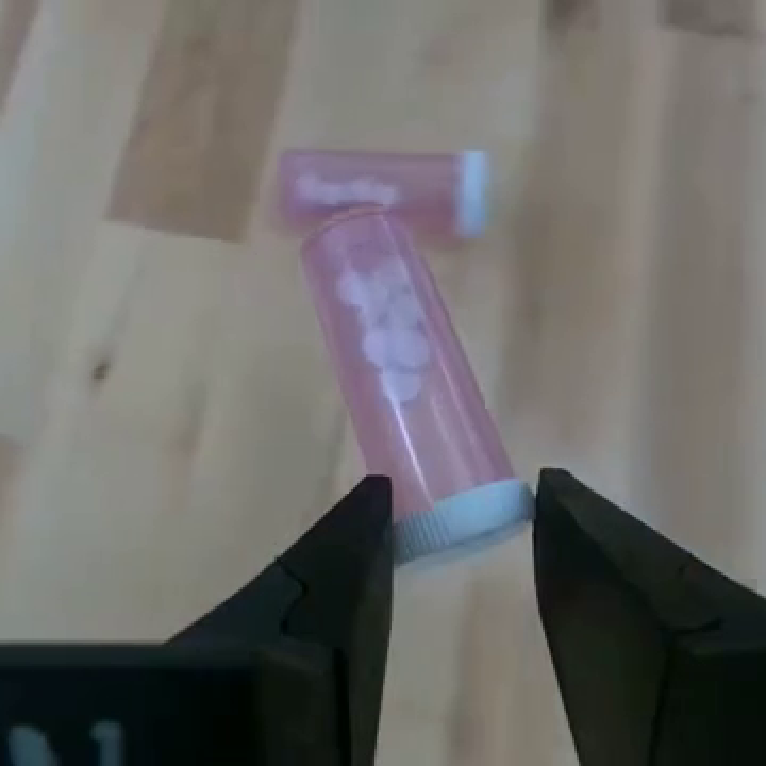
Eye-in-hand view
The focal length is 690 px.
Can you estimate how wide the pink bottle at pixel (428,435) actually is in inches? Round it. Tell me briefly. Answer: Something like 1 inch.
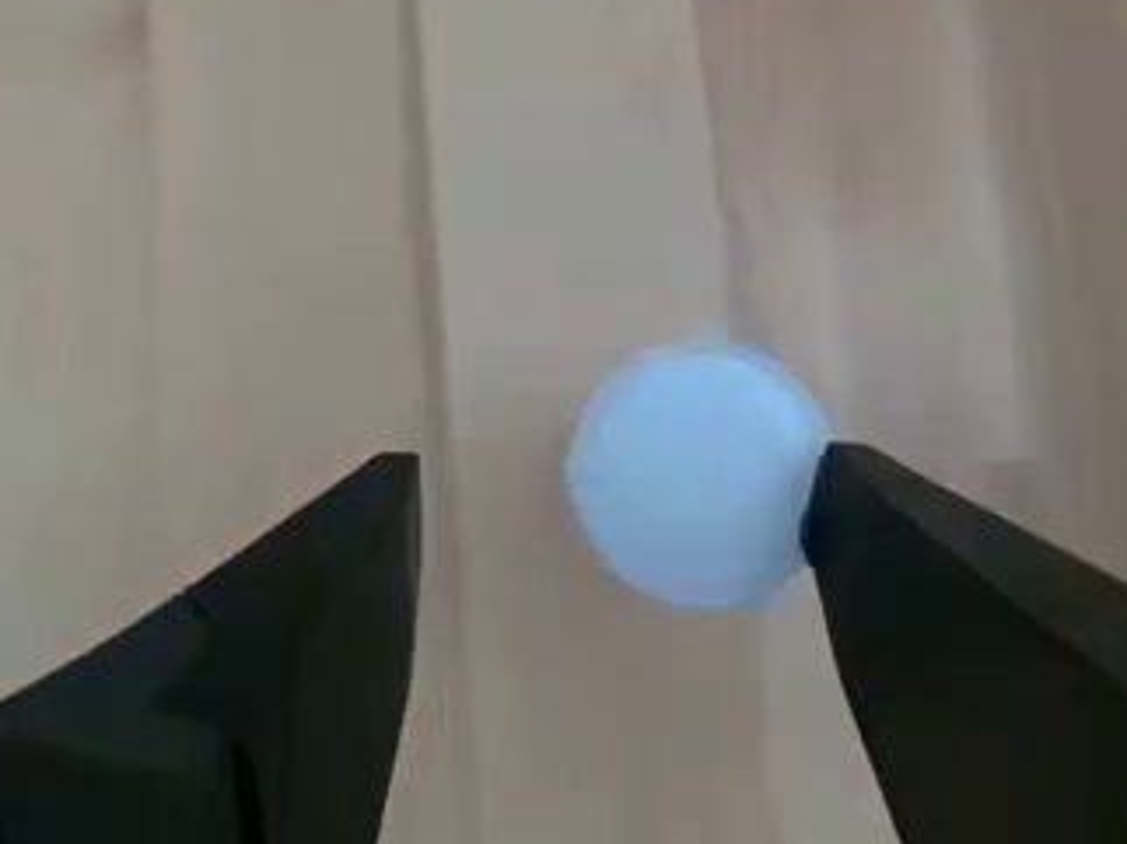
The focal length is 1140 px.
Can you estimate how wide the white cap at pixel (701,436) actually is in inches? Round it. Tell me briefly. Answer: Something like 1 inch.
